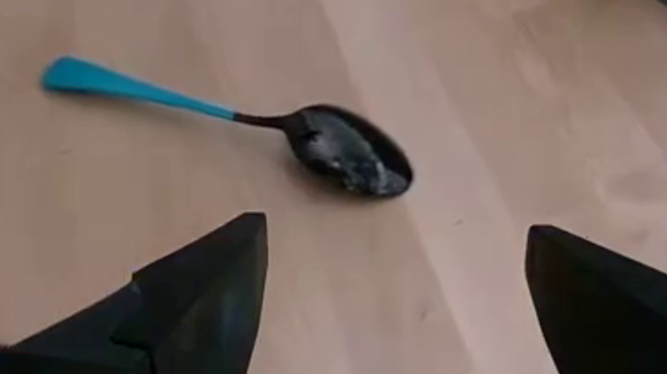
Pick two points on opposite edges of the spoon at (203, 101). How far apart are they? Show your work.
Actual size ≈ 18.8 cm
Edge pixels: (68, 56), (411, 172)
Size in the image = √((411 − 68)² + (172 − 56)²) = 362 px
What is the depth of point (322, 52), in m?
0.321
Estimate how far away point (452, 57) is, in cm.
32.4
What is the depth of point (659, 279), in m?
0.077
